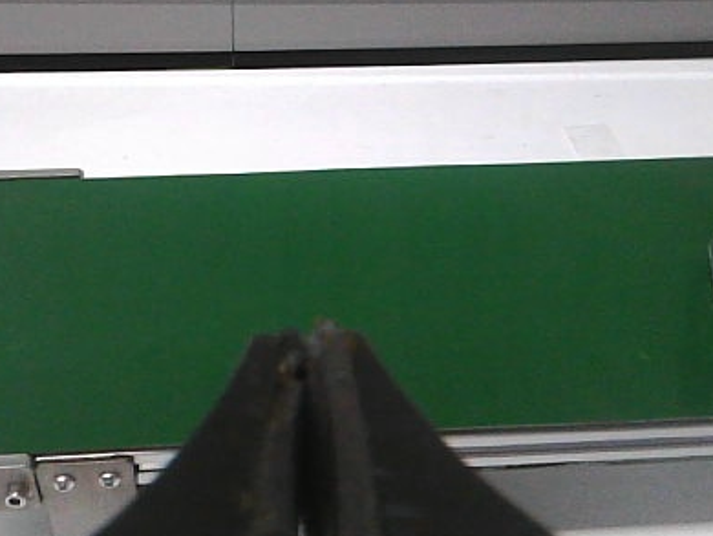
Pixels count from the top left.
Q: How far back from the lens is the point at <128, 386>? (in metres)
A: approximately 0.335 m
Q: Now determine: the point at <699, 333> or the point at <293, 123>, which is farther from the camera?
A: the point at <293, 123>
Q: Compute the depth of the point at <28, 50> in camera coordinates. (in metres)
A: approximately 0.587 m
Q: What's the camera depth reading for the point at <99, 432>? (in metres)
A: approximately 0.320 m
